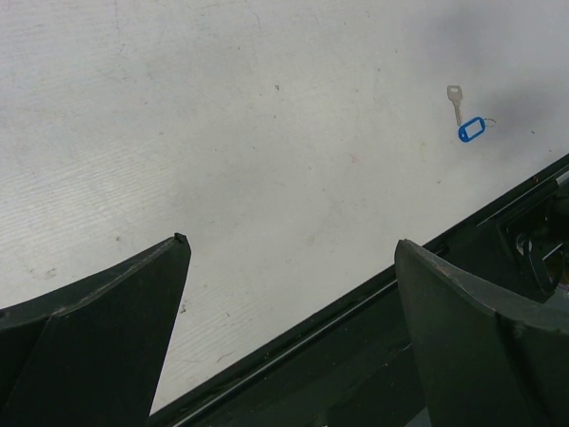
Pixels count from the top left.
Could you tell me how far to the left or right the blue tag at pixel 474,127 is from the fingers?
Approximately 0.225 meters right.

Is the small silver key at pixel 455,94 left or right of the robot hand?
That's right.

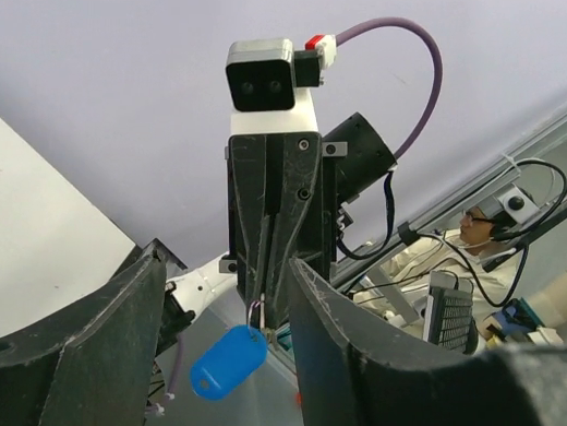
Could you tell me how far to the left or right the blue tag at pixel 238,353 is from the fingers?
Approximately 0.005 meters right.

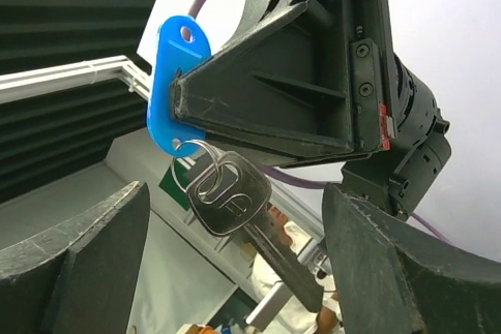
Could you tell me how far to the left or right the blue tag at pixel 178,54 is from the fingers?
Approximately 0.018 meters left.

